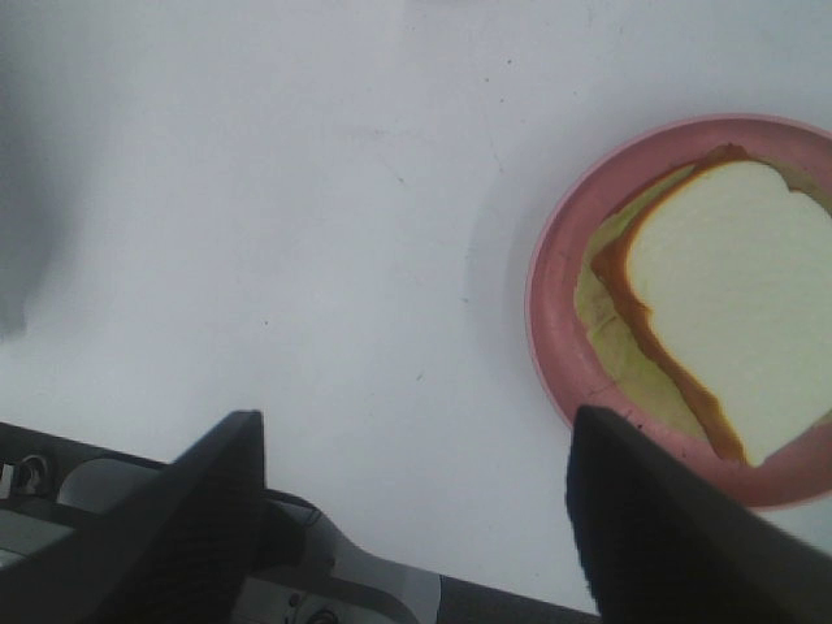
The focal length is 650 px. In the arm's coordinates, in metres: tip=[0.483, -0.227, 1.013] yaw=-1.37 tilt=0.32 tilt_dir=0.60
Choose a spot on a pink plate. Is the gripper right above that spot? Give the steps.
Pink plate: pixel (796, 473)
Going straight down, the gripper lands at: (461, 307)
Gap right in the image ≈ 0.179 m
Gap up in the image ≈ -0.081 m
Image right, in the arm's axes = (cos(yaw), sin(yaw)) = (cos(-1.37), sin(-1.37)) = (0.199, -0.980)
Image up, in the arm's axes = (-sin(yaw), cos(yaw)) = (0.980, 0.199)
Move = gap right · image right + gap up · image up = 0.179 · (0.199, -0.980) + (-0.081) · (0.980, 0.199) = (-0.044, -0.192) m
Goal = tip + move = (0.483, -0.227) + (-0.044, -0.192) = (0.439, -0.419) m
Length of the move = √((-0.044)² + (-0.192)²) = 0.197 m
Lined up (within 0.02 m)? 0.197 ≥ 0.02, so no
